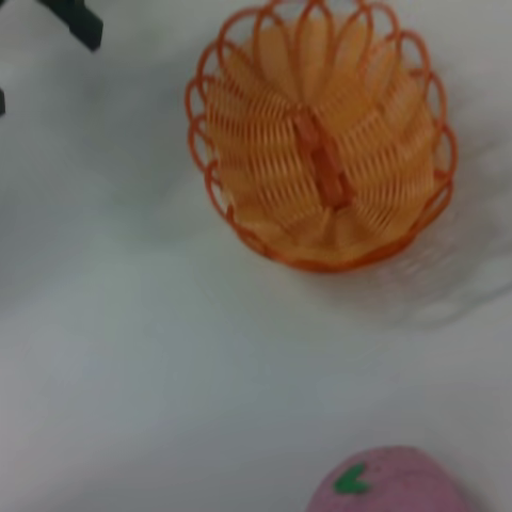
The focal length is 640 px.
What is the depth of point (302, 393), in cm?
32.1
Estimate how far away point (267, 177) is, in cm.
35.9
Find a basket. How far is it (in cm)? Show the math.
Pixel: (330, 178)
Endpoints: (200, 170), (445, 93)
Apparent span = √((445 - 200)² + (170 - 93)²) = 257 px
Actual span ≈ 14.7 cm
Distance from the camera = focal length · actual span / apparent span = 640 · 14.7 / 257 = 36.6 cm
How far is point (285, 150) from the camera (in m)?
0.364
